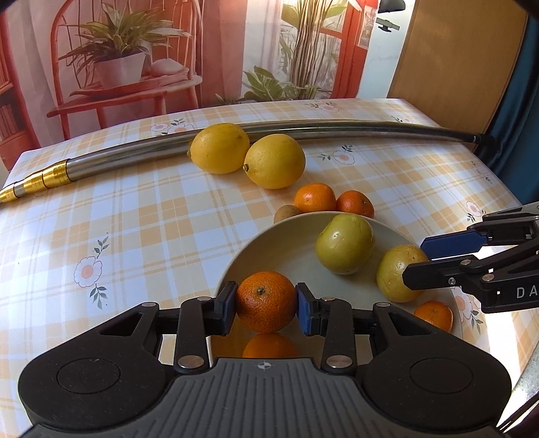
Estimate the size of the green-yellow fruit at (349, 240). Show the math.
Physical size: about 4.8 cm
Edges: (326, 268), (366, 220)
Apparent size = sqrt((366 - 326)^2 + (268 - 220)^2) = 62 px
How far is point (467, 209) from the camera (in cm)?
28.2
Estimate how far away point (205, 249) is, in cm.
21.0
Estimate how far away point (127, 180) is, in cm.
25.5
